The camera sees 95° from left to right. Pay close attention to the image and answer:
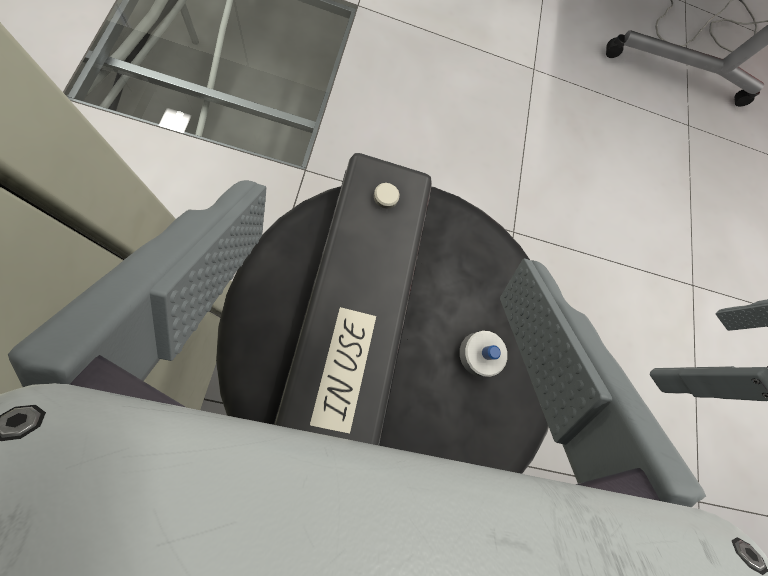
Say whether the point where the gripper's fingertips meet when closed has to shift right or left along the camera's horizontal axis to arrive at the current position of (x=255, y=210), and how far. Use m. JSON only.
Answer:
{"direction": "left", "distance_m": 0.049}

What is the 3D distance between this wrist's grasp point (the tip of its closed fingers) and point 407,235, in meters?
0.166

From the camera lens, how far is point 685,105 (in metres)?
1.287

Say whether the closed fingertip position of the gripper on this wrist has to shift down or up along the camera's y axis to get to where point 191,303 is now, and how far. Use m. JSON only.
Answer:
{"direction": "down", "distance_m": 0.021}

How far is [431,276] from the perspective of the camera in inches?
13.20

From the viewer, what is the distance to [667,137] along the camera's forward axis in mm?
1231

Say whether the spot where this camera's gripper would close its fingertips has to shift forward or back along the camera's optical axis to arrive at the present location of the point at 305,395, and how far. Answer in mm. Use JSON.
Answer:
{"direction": "forward", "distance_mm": 117}

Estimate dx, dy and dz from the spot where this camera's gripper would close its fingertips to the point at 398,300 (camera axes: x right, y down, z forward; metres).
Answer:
(0.008, 0.027, 0.147)

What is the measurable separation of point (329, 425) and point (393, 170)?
0.726 ft

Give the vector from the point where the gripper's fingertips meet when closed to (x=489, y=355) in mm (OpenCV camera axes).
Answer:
(85, 73, 152)

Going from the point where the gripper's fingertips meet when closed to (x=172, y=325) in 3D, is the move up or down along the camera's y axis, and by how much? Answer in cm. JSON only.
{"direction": "down", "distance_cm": 2.6}

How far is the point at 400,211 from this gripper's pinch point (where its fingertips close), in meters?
0.174

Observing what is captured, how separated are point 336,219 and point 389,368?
131 mm

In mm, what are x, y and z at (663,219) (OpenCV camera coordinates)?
(901, -221, 1140)

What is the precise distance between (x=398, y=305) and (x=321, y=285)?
6.5cm

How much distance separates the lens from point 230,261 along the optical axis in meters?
0.113

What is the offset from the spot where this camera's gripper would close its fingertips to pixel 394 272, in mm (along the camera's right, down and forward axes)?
(5, 4, 152)

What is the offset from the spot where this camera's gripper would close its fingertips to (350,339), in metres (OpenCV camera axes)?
(-0.030, 0.057, 0.132)

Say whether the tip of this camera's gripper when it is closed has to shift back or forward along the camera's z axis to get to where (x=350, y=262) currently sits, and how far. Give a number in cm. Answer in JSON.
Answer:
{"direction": "forward", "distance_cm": 14.7}

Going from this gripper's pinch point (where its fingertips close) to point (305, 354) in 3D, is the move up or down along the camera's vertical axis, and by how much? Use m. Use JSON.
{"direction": "down", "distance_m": 0.067}
